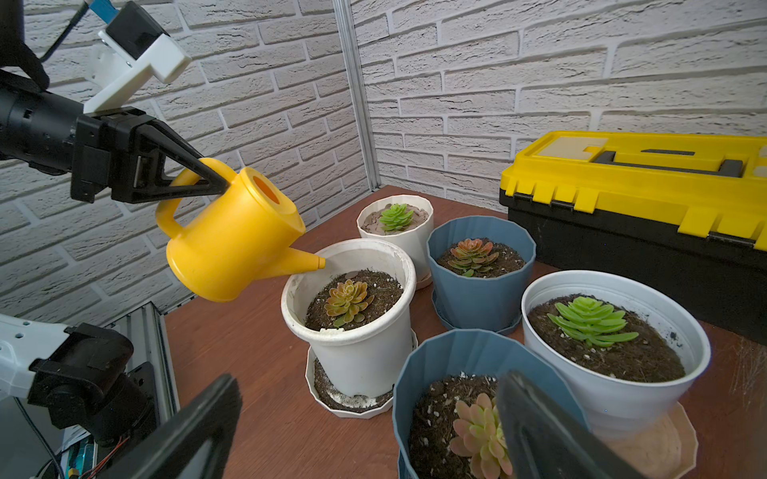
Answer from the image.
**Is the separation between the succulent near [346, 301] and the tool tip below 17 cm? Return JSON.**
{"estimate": false}

